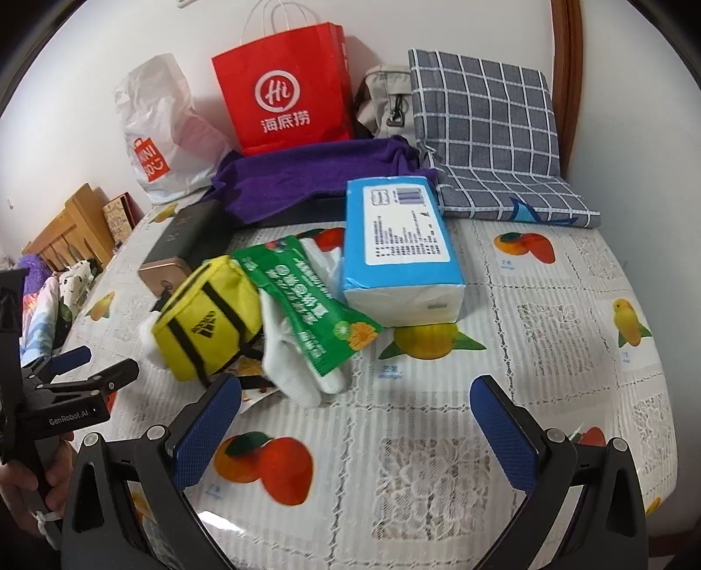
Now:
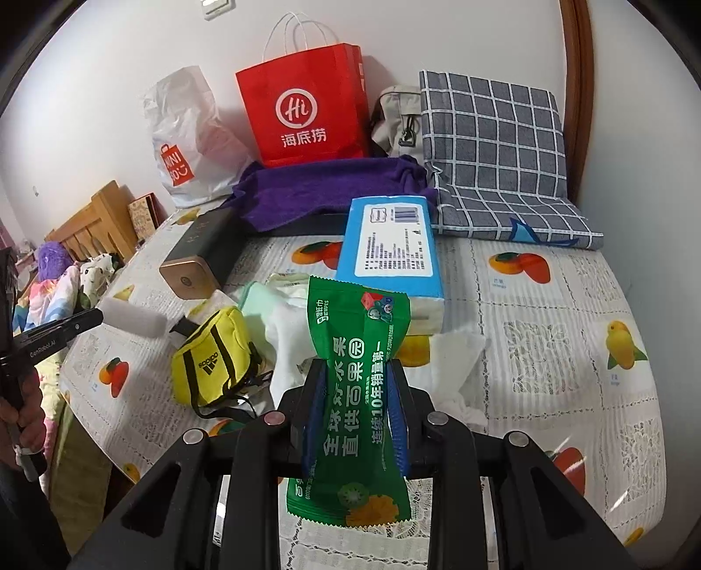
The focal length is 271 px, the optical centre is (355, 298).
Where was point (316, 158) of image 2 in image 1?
[300, 143]
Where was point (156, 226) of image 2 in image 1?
[132, 226]
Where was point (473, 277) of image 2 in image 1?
[481, 260]
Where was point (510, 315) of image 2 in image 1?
[522, 298]
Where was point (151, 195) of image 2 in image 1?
[126, 195]
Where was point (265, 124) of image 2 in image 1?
[244, 109]
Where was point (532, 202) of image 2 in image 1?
[527, 181]
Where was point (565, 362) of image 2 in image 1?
[579, 342]
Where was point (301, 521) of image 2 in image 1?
[335, 538]
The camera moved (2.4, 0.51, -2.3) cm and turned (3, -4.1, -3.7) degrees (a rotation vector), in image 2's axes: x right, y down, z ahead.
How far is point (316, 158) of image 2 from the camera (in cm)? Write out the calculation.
In image 1: (300, 143)
Lens distortion: too large to triangulate
Depth ~ 49.0 cm
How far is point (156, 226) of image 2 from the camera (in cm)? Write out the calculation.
In image 1: (132, 226)
Lens distortion: too large to triangulate
Depth ~ 76.7 cm
